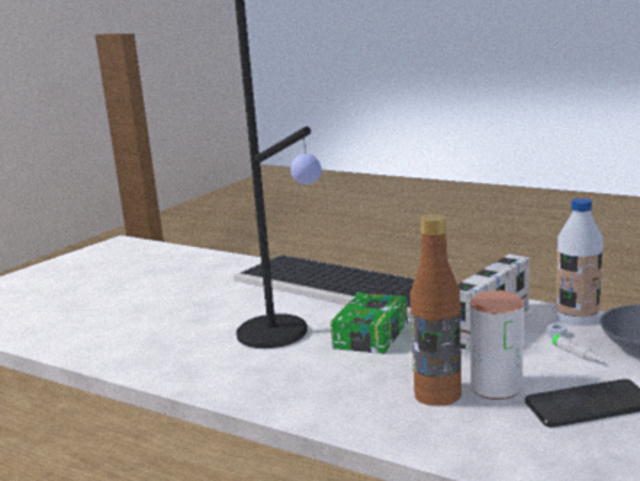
The distance between the lens and the box at pixel <369, 323> is 106.4 centimeters.
Of the bottle at pixel <579, 268> and the point at <333, 294>, the one in front from the camera's view is the bottle at pixel <579, 268>.
Checking the point at <350, 275> against the point at <483, 287>, the one with less depth is the point at <483, 287>.
Seen from the camera, the ball at pixel <305, 169> lies at a depth of 97.9 centimeters.
In the depth comparison of the point at <158, 377> and the point at <362, 281>, the closer one is the point at <158, 377>.
The distance from the camera to the point at <392, 301> comes out to 113.5 centimeters.
Measured in 3D, the distance from the box at pixel <369, 323> to the ball at pixel <305, 169> is 23.9 centimeters.
From the lens, the point at <571, 237> is about 107.4 centimeters away.
